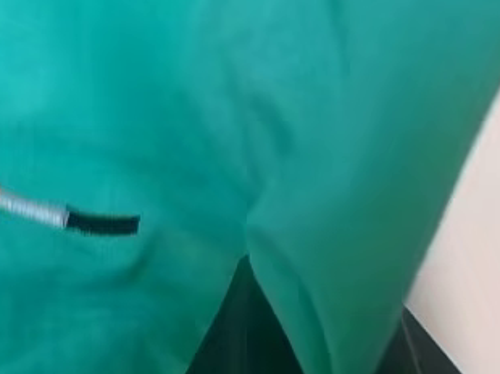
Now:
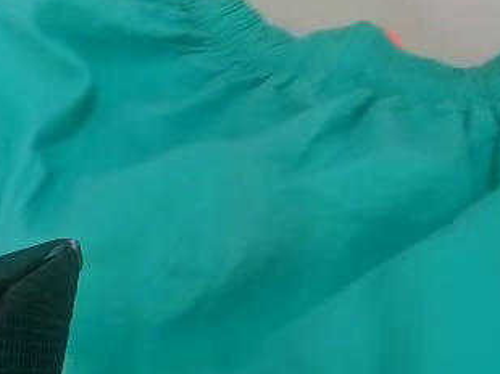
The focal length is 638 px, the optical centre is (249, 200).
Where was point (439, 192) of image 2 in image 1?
out of view
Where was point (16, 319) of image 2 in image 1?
on the gripper
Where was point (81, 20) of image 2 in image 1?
out of view
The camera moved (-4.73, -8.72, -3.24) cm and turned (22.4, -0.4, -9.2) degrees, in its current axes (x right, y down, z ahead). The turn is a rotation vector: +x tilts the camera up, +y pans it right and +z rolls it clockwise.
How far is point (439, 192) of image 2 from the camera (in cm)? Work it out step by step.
In image 1: out of view, so can't triangulate
Depth by eye ≈ 21.2 cm
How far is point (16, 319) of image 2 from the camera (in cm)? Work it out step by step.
In image 1: it moves with the camera, so can't triangulate
Depth by eye ≈ 7.8 cm
